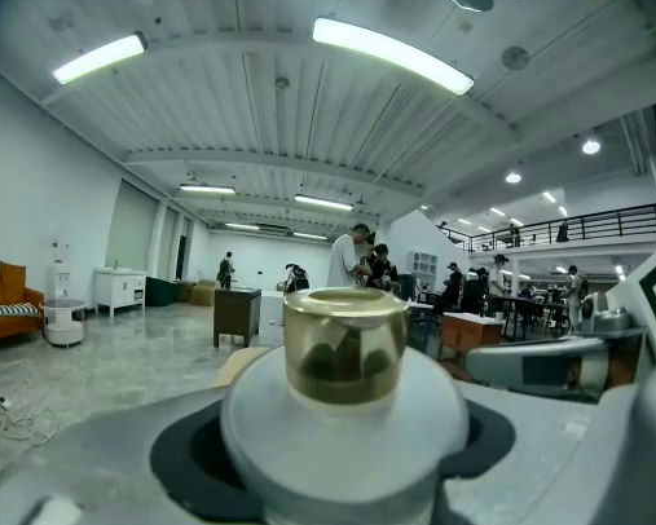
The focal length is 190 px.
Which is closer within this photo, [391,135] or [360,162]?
[391,135]

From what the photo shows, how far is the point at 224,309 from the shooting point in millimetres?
2147

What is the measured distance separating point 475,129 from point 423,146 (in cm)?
66.6

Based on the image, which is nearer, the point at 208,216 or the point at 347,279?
the point at 347,279

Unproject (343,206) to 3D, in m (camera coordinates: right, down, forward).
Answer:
(0.289, -1.064, 3.622)

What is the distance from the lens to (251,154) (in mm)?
2671

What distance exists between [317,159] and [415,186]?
1675 millimetres

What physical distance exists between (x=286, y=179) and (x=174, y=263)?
152.37 inches

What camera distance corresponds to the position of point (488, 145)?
1.782 m

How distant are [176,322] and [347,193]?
12.922 feet

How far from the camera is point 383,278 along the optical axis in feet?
7.856

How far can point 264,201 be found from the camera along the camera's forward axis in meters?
4.345

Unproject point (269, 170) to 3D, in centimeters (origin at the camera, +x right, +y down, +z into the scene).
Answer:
(-100.6, -161.6, 319.3)

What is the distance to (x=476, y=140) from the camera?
1.770 meters

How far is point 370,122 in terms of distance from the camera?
6.423 feet

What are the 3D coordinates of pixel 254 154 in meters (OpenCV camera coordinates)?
(-1.102, -1.636, 2.677)

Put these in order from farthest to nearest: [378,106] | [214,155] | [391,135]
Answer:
[214,155], [391,135], [378,106]

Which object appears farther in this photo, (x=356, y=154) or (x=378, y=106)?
(x=356, y=154)

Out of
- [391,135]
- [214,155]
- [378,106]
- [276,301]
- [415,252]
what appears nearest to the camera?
[378,106]

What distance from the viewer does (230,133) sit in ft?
7.421

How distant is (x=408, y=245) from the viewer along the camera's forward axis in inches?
185.56

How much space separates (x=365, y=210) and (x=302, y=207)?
147.3 cm

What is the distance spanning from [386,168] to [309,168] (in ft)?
3.640
